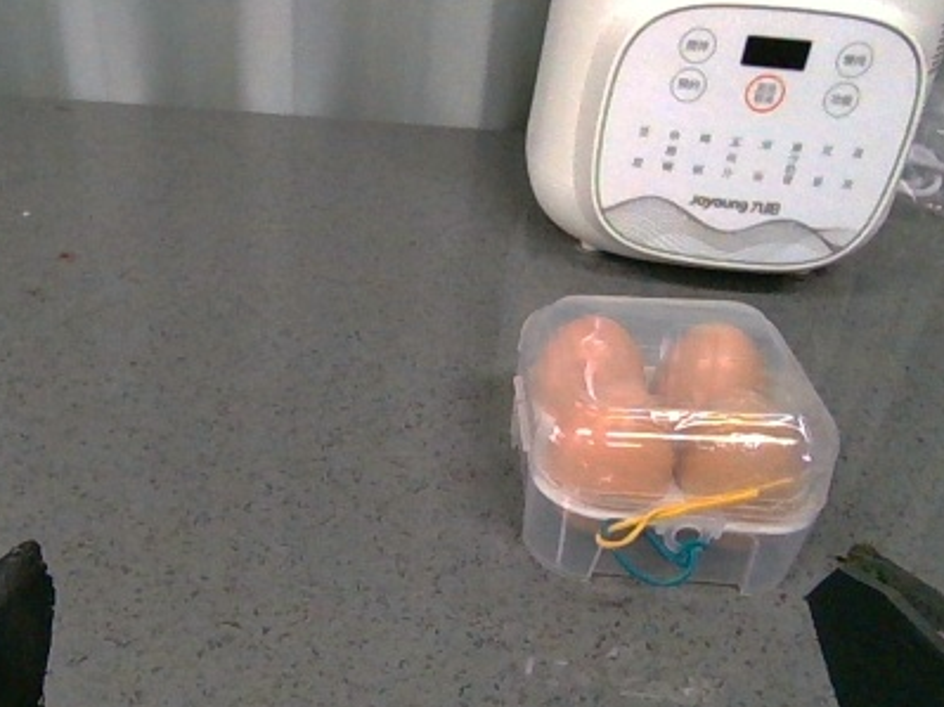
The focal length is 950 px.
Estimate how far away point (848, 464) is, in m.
0.397
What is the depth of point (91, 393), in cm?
41.3
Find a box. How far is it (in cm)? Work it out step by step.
Position in the image: (670, 426)
Endpoints: (514, 429), (835, 455)
Size in the image = √((835 - 514)² + (455 - 429)²) = 322 px
Actual size ≈ 10.3 cm
Depth = focal length · actual size / size in the image = 950 · 10.3 / 322 = 30.4 cm
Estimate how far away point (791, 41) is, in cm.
45.1
